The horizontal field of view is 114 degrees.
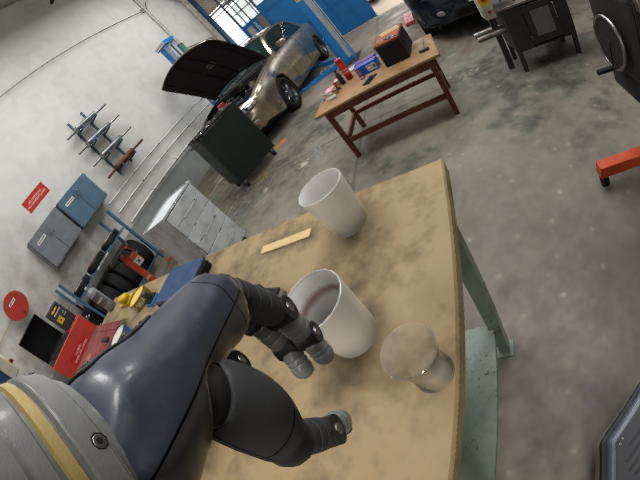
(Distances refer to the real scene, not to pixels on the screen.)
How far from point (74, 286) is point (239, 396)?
17.024ft

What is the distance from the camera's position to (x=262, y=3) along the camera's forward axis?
7.106 meters

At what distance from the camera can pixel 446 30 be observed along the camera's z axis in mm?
3374

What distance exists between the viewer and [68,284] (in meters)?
3.688

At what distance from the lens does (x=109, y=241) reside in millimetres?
3980

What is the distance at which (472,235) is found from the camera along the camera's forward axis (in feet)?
4.656

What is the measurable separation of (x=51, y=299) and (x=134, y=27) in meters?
6.184

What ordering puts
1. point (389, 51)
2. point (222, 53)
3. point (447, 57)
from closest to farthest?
point (389, 51) → point (447, 57) → point (222, 53)

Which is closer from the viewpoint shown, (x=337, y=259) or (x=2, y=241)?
(x=337, y=259)

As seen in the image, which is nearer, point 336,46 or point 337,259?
point 337,259

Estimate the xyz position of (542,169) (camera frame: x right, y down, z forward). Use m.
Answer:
(1.134, -0.359, 1.340)

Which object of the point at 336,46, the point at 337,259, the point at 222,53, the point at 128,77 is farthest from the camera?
the point at 128,77

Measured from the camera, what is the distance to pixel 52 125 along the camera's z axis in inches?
150.76

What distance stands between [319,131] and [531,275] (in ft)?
9.766

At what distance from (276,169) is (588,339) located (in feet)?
11.161

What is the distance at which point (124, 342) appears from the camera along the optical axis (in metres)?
0.080

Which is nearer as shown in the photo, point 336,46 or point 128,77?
point 336,46

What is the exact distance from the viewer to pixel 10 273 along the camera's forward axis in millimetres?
2968

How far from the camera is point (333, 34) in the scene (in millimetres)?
4638

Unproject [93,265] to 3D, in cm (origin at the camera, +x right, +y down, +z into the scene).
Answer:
(-315.4, 35.5, 370.3)

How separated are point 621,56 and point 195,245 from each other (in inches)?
107.29

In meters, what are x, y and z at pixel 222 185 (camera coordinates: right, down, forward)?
(-1.521, -0.850, 4.813)

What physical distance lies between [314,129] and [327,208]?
3.461 metres
